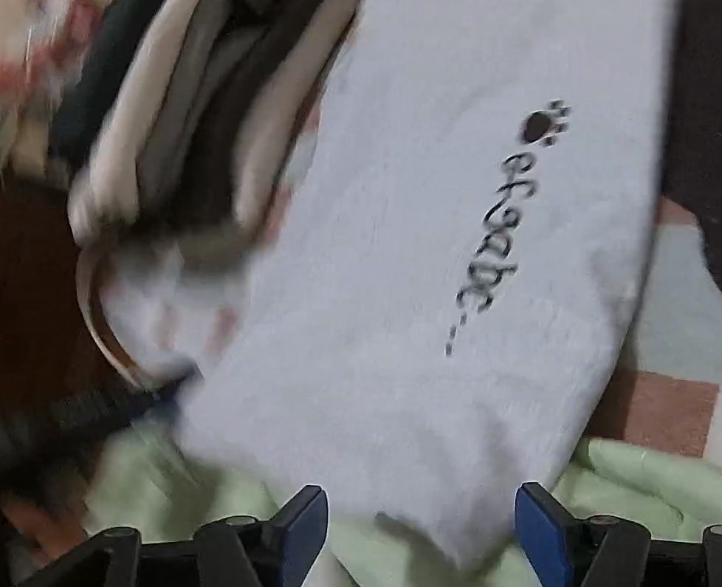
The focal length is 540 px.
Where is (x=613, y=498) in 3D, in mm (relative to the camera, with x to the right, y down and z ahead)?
(87, 69, 165)

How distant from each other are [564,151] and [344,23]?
17.37 inches

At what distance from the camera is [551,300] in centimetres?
22.7

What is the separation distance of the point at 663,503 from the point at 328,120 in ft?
1.436

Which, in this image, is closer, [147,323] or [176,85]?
[176,85]

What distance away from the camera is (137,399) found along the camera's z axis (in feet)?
1.078

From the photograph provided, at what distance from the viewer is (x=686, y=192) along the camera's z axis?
19.5cm

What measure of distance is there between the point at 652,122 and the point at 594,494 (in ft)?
0.543

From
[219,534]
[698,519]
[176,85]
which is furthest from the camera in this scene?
[176,85]

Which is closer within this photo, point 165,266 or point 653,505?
point 653,505

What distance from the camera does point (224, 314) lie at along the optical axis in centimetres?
54.9

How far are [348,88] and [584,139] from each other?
294 millimetres

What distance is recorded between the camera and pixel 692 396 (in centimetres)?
16.4

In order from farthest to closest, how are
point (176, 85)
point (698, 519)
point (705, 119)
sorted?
point (176, 85) > point (705, 119) > point (698, 519)

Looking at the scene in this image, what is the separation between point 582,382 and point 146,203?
44.8cm

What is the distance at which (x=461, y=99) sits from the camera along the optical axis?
1.123ft

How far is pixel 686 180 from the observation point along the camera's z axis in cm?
19.7

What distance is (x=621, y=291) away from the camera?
0.203m

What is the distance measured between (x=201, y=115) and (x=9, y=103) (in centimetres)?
64.8

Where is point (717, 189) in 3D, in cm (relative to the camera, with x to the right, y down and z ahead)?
(14.0, -4.7, 18.5)

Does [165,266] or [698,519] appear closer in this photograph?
[698,519]

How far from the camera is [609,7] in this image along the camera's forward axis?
0.846 feet

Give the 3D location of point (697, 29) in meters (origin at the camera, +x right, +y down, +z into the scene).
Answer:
(0.162, -0.141, 0.217)
